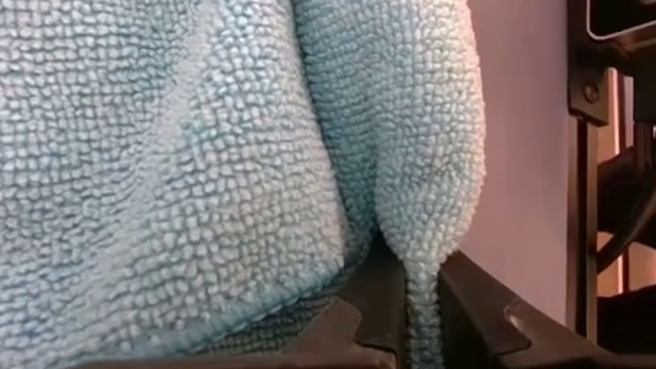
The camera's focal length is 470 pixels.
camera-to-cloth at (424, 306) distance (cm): 8.8
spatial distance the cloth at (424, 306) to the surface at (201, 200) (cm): 4.5
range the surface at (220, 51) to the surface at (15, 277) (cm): 5.2
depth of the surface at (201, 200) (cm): 8.5
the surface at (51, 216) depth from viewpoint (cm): 8.5
